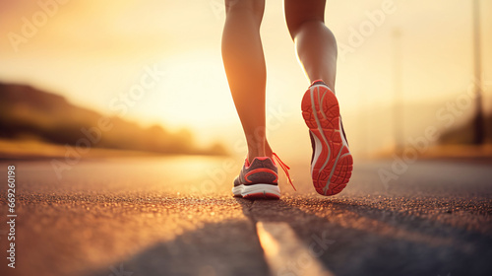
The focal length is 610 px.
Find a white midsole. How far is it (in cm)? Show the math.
Position in the image: (256, 189)
Edge pixels: (232, 189), (279, 189)
Apparent size = 279 − 232 = 47 px
Actual size ≈ 10.0 cm
Depth = focal length × actual size / apparent size = 610 × 10.0 / 47 = 129.8 cm
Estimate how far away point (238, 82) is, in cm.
132.0
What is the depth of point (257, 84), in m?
1.315
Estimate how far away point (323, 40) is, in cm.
135.5
